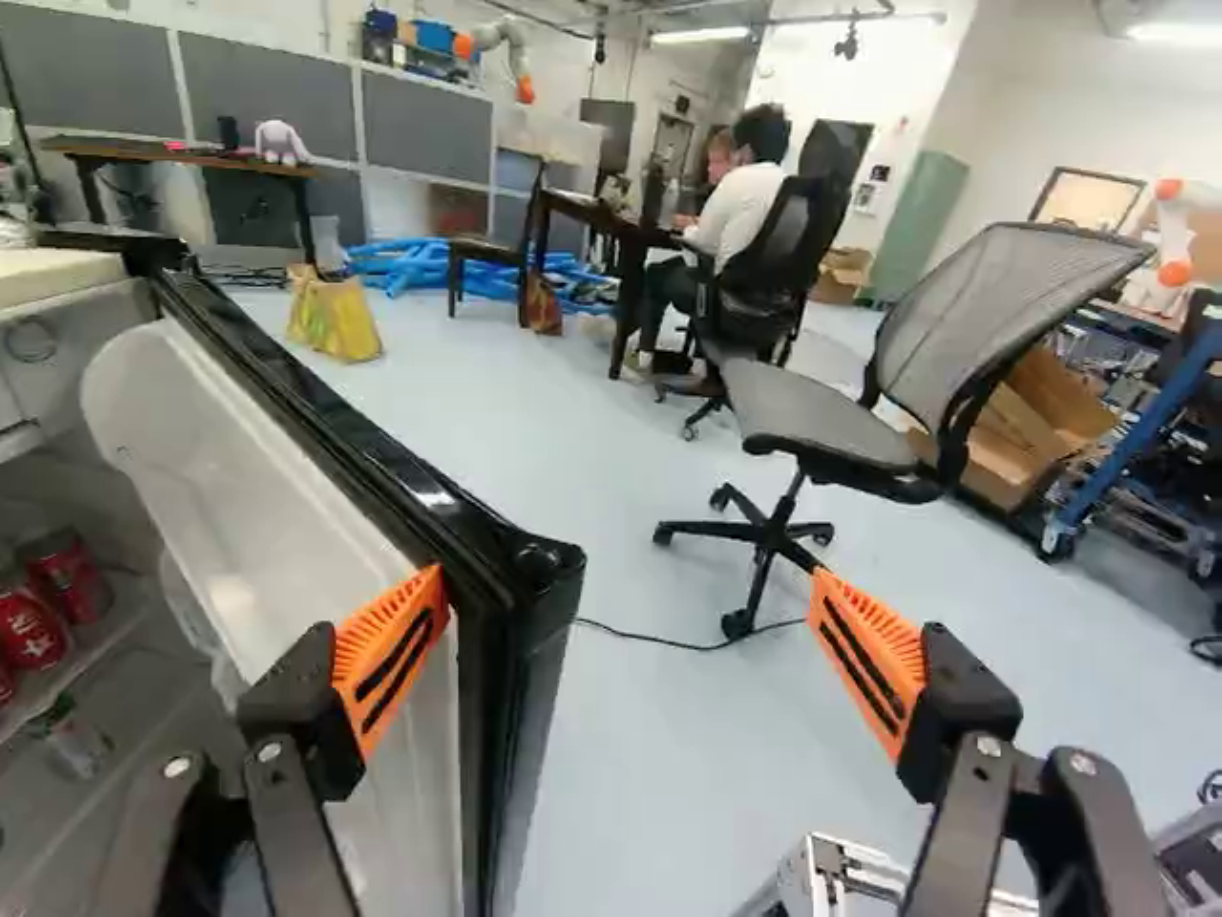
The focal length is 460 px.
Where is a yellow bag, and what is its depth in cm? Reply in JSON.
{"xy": [335, 319], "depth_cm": 195.6}
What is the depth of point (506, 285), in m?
3.179
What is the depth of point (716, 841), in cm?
80.4
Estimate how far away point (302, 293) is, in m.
2.015
